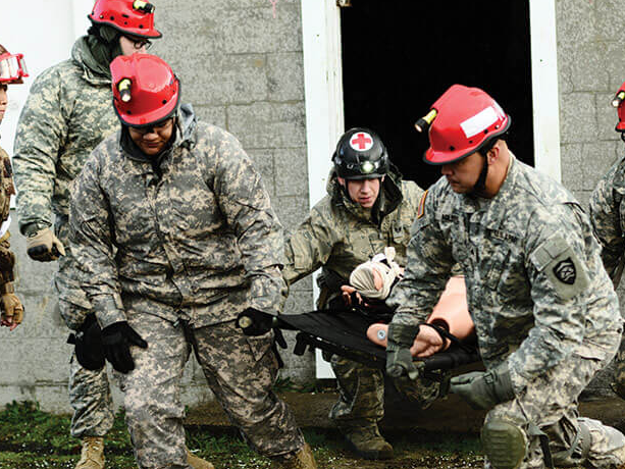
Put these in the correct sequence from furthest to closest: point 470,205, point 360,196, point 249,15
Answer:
point 249,15, point 360,196, point 470,205

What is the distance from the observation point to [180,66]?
8154 mm

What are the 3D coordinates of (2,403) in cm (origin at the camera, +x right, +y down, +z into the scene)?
(-200, 109, 858)

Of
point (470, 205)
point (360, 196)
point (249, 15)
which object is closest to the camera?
point (470, 205)

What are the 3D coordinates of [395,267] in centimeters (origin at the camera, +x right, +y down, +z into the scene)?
(41, 17, 664)

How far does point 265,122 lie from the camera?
26.4ft

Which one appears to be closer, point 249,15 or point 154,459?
point 154,459

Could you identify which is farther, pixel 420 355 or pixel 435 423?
pixel 435 423

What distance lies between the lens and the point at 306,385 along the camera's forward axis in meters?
8.21

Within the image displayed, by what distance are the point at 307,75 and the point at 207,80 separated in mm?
635

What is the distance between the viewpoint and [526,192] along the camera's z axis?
16.0 feet

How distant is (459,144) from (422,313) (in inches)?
32.8

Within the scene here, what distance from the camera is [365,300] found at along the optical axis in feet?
21.3

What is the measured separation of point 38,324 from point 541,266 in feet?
14.8

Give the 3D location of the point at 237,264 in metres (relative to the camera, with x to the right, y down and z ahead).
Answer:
(-0.33, 0.13, 5.83)

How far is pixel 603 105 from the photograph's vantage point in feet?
24.4

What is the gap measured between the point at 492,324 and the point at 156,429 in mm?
1495

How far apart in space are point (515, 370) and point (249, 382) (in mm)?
1450

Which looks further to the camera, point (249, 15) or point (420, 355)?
point (249, 15)

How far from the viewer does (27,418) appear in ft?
27.6

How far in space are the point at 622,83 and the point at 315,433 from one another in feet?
8.60

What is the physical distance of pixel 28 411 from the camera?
8.48 meters

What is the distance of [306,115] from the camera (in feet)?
26.1
